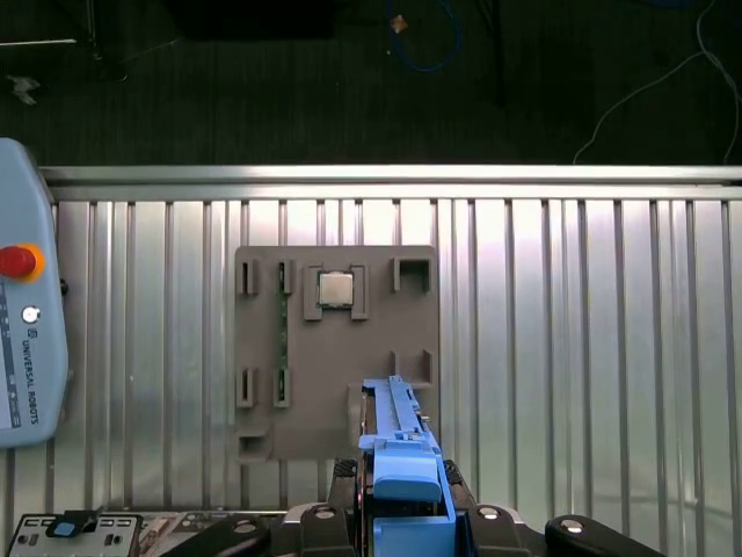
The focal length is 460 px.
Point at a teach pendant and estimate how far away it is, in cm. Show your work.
Location: (23, 337)
Endpoints: (34, 161), (34, 445)
Span in pixels = 445 - 161 = 284 px
Real span ≈ 27.2 cm
Distance = focal length · real span / span in pixels = 460 · 27.2 / 284 = 44.1 cm
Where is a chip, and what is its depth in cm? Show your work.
Location: (336, 289)
Endpoints: (335, 272), (335, 308)
Span in pixels = 308 - 272 = 36 px
Real span ≈ 3.6 cm
Distance = focal length · real span / span in pixels = 460 · 3.6 / 36 = 46.0 cm
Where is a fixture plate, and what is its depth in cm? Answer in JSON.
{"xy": [336, 349], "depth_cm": 46.6}
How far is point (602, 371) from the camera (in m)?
0.483
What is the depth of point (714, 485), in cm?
48.1
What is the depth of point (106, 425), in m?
0.466
